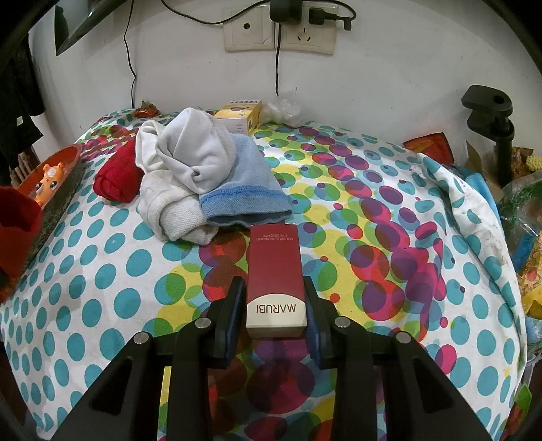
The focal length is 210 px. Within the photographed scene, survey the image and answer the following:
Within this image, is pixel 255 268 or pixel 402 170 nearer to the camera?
pixel 255 268

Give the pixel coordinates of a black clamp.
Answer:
[491,115]

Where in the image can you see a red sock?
(17,231)

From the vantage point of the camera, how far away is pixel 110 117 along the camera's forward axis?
336mm

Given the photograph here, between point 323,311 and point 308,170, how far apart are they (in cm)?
15.5

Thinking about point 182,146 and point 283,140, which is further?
point 283,140

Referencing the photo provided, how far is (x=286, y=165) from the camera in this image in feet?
0.687

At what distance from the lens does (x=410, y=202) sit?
0.177 meters

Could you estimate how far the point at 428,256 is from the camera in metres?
0.120

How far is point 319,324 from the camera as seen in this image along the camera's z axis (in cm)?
7.6

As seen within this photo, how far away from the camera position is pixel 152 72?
0.285 meters

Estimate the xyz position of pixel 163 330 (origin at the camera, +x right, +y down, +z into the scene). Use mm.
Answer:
(-66, 62, 106)

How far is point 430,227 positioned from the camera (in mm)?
143

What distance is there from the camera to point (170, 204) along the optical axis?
0.131m

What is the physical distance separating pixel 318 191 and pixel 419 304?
127 mm

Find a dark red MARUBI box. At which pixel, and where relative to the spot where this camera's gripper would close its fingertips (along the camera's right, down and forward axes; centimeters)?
(275, 278), offset (0.1, -1.3, -2.8)

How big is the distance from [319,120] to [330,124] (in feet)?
0.058

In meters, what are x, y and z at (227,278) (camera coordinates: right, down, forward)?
(-0.028, 0.031, 0.130)

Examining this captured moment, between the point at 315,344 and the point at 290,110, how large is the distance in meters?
0.278
